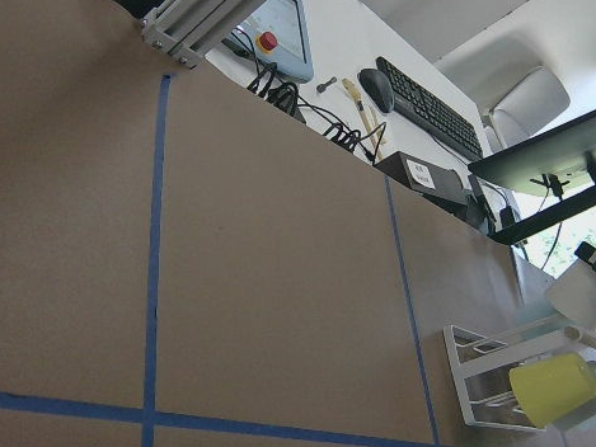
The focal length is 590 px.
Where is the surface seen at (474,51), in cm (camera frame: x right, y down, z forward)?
(73.2, -71.4, 239.6)

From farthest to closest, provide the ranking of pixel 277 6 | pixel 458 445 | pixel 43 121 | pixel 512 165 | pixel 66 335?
pixel 512 165 → pixel 277 6 → pixel 458 445 → pixel 43 121 → pixel 66 335

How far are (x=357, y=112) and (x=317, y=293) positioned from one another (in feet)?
1.98

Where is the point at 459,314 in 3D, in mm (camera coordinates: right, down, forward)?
(243, 137, 887)

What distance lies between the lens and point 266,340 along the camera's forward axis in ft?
1.85

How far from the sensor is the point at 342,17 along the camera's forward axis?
1.32 m

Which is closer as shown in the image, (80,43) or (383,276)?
(80,43)

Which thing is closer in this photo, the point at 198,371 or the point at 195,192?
the point at 198,371

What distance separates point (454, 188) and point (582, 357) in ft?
1.71

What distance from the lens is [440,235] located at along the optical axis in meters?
0.96

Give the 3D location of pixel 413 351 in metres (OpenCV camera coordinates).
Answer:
(0.146, 0.161, 0.748)

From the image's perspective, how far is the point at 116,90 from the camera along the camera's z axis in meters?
0.56

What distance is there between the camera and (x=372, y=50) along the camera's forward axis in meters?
1.37

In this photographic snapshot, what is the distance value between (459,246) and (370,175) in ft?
0.79

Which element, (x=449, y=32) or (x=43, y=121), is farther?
(x=449, y=32)

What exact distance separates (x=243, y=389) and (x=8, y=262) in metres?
0.22

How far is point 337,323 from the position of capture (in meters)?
0.66

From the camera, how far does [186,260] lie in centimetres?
53.4

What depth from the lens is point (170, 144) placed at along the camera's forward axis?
1.909ft

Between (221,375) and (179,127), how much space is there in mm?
250

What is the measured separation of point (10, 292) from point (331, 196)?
1.414ft

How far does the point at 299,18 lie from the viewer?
1.08 meters

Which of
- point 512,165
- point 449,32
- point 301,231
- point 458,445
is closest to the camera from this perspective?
point 301,231
